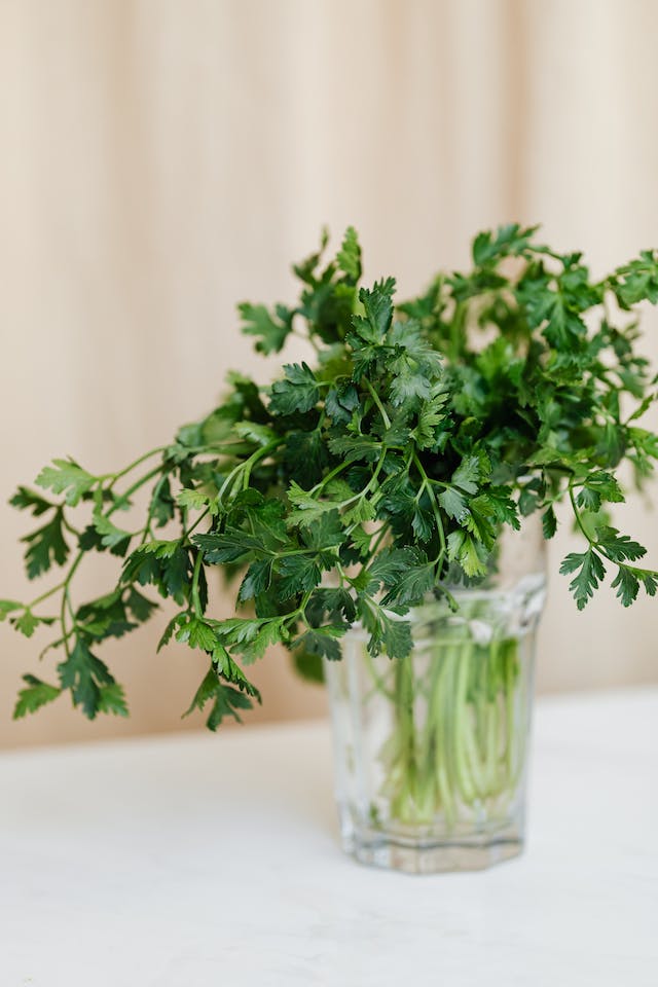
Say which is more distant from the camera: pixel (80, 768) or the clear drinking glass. pixel (80, 768)
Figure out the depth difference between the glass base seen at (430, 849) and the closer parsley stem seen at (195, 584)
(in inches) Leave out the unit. 3.2
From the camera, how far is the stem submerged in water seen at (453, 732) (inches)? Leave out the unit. 22.2
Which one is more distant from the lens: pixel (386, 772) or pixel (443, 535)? pixel (386, 772)
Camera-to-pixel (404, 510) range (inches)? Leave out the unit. 19.3
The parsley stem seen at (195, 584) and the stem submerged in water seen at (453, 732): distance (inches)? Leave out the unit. 5.0
